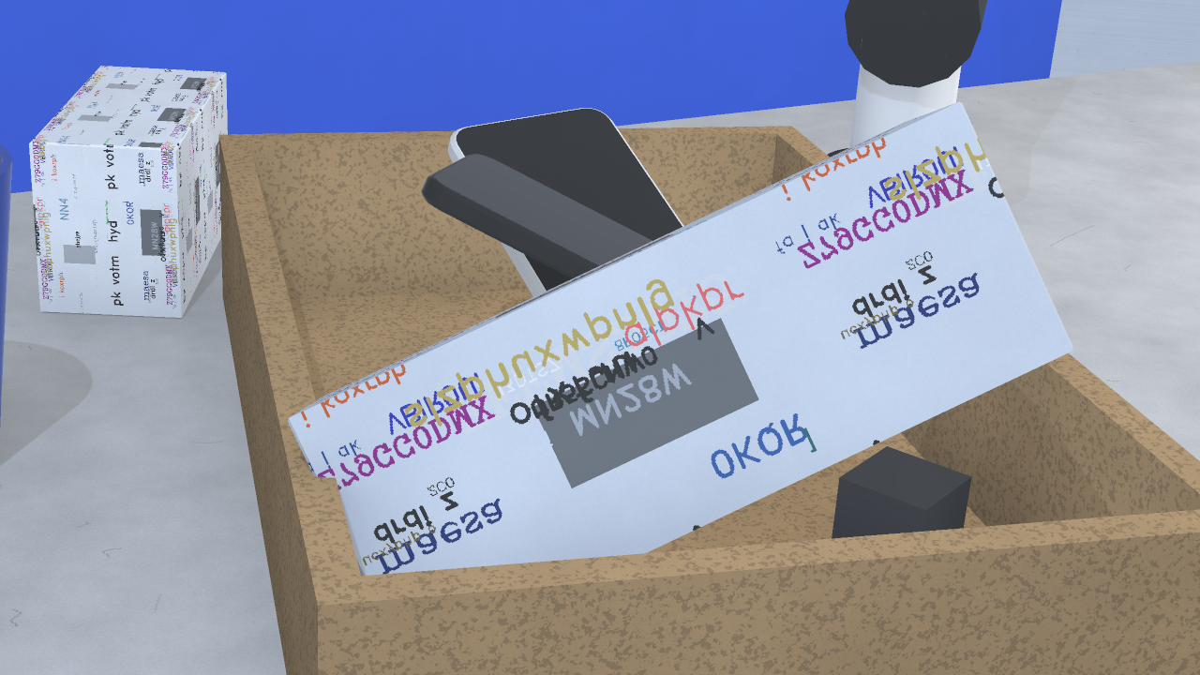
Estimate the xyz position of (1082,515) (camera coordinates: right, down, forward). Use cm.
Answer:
(15.3, 5.6, 55.7)

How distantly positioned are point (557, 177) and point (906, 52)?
9.67 inches

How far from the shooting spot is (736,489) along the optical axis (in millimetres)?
476

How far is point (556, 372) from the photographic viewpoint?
47.3 cm

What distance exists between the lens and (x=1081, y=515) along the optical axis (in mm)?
557

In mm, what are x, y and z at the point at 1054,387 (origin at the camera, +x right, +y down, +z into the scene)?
(147, 16, 570)

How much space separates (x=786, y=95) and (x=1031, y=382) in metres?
0.78

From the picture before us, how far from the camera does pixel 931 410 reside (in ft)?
1.56

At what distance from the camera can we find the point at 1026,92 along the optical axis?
3.945 feet

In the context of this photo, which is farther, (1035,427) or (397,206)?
(397,206)

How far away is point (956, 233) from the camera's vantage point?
47.5 cm

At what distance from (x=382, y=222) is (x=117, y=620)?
0.904 feet

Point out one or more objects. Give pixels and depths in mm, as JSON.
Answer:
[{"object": "box", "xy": [697, 366], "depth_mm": 474}]

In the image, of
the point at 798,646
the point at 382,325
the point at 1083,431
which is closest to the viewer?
the point at 798,646

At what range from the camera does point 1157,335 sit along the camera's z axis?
806mm

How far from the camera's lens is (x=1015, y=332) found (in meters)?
0.48

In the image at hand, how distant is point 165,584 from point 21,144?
1.848 ft
